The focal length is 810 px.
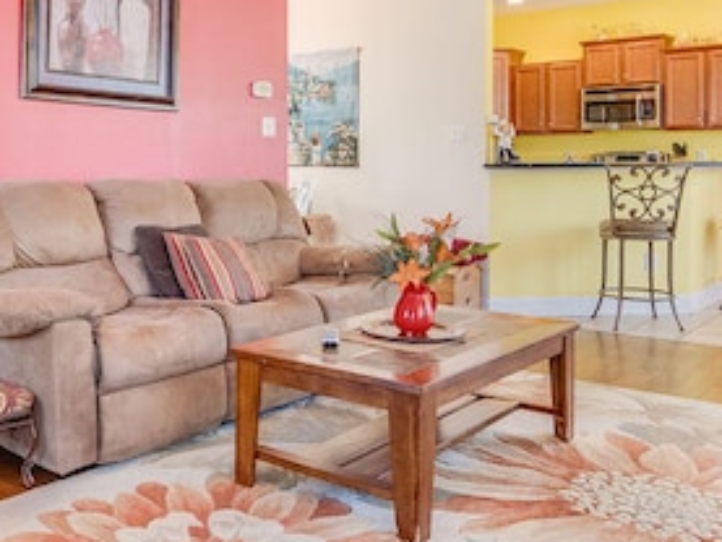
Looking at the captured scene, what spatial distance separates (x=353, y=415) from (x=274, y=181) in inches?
71.7

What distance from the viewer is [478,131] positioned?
19.1 feet

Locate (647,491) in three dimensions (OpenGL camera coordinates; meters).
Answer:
(0.88, -0.68, -2.82)

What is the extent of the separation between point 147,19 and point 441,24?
2.62m

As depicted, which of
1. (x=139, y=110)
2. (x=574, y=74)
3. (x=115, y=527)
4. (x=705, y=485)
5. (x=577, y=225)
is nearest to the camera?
(x=115, y=527)

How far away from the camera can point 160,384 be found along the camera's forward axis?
9.36ft

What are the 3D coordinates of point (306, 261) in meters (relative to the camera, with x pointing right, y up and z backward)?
(-0.30, 0.06, -4.17)

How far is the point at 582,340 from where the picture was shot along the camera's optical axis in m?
5.13

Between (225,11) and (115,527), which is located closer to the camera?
(115,527)

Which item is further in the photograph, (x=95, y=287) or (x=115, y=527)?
(x=95, y=287)

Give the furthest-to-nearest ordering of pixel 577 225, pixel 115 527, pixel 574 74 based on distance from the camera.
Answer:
pixel 574 74 → pixel 577 225 → pixel 115 527

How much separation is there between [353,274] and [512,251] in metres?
2.43

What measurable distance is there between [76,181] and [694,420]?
2843 millimetres

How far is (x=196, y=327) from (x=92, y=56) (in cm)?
159

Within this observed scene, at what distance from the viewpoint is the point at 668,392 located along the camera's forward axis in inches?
159

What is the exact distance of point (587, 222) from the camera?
6082mm

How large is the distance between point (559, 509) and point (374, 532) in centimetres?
60

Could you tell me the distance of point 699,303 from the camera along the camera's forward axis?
6.38m

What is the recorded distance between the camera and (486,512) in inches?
101

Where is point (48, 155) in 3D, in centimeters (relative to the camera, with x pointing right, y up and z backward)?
(-146, 54, -356)

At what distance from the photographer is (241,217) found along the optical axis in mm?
4104

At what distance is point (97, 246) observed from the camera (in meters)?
3.37
